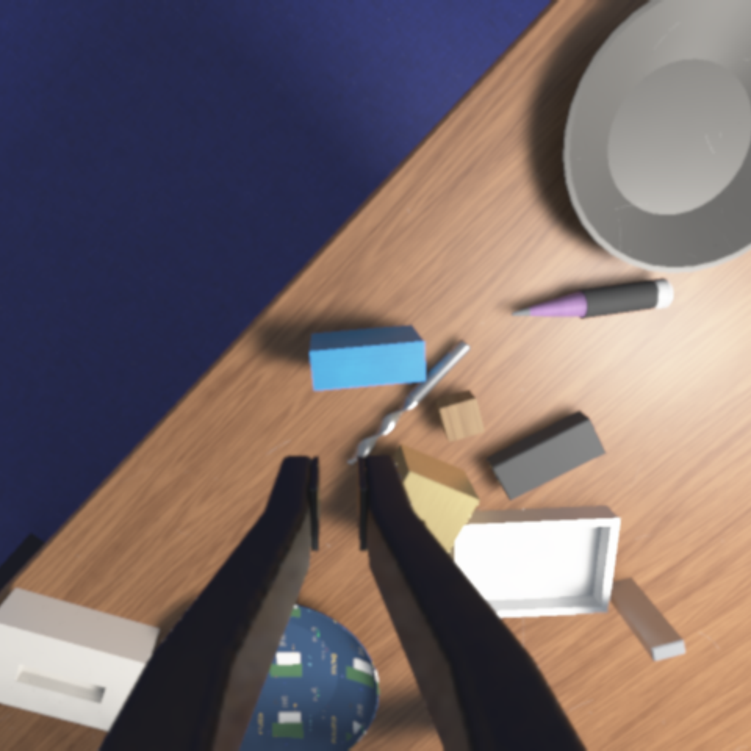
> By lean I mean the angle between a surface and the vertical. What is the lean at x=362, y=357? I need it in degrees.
90°.
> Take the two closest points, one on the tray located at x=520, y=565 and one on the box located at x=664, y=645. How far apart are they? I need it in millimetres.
4mm.
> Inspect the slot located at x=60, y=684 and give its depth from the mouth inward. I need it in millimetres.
9mm.
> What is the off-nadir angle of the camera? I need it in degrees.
18°.
